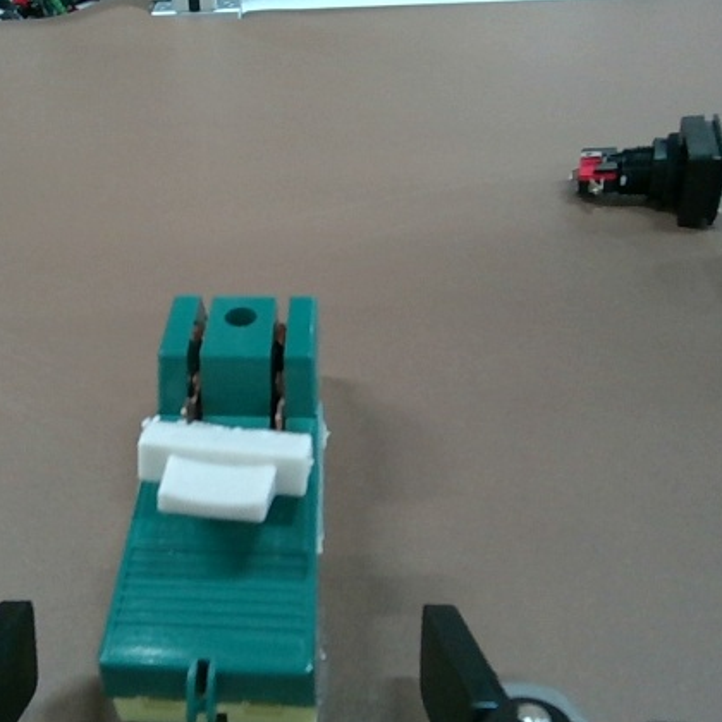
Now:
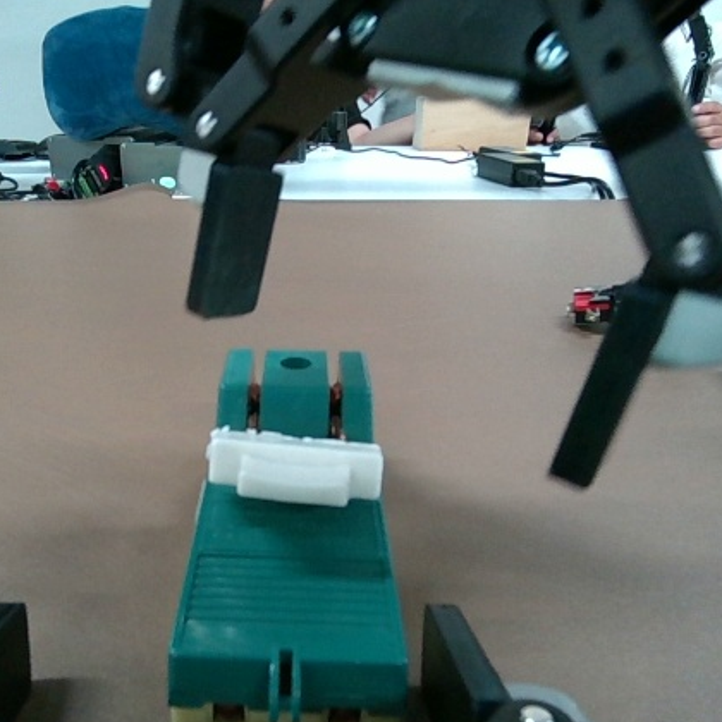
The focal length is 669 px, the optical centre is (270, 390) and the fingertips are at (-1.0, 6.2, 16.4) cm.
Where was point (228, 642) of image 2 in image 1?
[152, 649]
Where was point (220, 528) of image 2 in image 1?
[154, 518]
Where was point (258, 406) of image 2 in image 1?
[198, 369]
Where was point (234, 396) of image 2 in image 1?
[174, 363]
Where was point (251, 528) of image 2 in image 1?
[183, 520]
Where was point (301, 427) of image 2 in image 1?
[241, 400]
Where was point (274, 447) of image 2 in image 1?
[201, 446]
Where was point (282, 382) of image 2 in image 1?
[224, 348]
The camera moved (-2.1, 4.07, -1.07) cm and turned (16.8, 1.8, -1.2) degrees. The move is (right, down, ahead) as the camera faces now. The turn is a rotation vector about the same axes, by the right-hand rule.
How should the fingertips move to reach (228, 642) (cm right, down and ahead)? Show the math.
Match in image 1: (152, 649)
Lens distortion: small
With the camera's turn undone = (152, 649) rotated by (-16.8, -1.8, 1.2) degrees = (98, 911)
Parallax in y = 911 − 642 = 269 px
Pixels from centre = 911 − 390 = 521 px
Depth = (focal length × move down − pixels from centre × move ahead) ÷ parallax = (669 × 4.07 − 521 × (-1.07)) ÷ 269 = (2722.83 − (-557.47)) ÷ 269 = 3280.3 ÷ 269 = 12.2 cm
Right of the camera = (x − centre x) × depth ÷ focal length = (228 − 270) × 12.2 ÷ 669 = -0.8 cm
Down from the camera = (y − centre y) × depth ÷ focal length = (642 − 390) × 12.2 ÷ 669 = 4.6 cm
From the fingertips = (right, down, depth) − fingertips = (-0.8, 4.6, 12.2) − (-1.0, 6.2, 16.4) = (0.2, -1.6, -4.2) cm
Between the fingers? no
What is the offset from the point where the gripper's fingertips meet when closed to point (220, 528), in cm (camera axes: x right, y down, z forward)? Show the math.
Match in image 1: (154, 518)
Lens distortion: small
With the camera's turn undone = (154, 518) rotated by (-16.8, -1.8, 1.2) degrees = (113, 739)
Parallax in y = 739 − 528 = 211 px
Pixels from centre = 739 − 390 = 349 px
Depth = (focal length × move down − pixels from centre × move ahead) ÷ parallax = (669 × 4.07 − 349 × (-1.07)) ÷ 211 = (2722.83 − (-373.43)) ÷ 211 = 3096.26 ÷ 211 = 14.7 cm
Right of the camera = (x − centre x) × depth ÷ focal length = (220 − 270) × 14.7 ÷ 669 = -1.1 cm
Down from the camera = (y − centre y) × depth ÷ focal length = (528 − 390) × 14.7 ÷ 669 = 3.0 cm
From the fingertips = (right, down, depth) − fingertips = (-1.1, 3.0, 14.7) − (-1.0, 6.2, 16.4) = (-0.1, -3.2, -1.7) cm
Between the fingers? no
